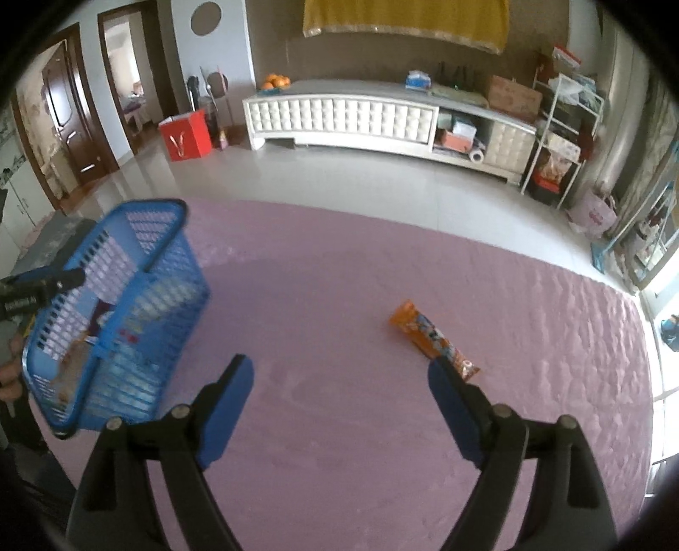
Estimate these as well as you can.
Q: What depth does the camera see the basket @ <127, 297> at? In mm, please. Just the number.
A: 165
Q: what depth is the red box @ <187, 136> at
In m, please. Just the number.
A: 1.355
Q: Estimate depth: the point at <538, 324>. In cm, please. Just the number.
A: 25.5
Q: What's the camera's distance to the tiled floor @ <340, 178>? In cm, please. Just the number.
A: 122.8
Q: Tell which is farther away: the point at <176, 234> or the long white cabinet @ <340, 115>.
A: long white cabinet @ <340, 115>
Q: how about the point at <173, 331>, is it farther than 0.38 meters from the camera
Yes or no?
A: no
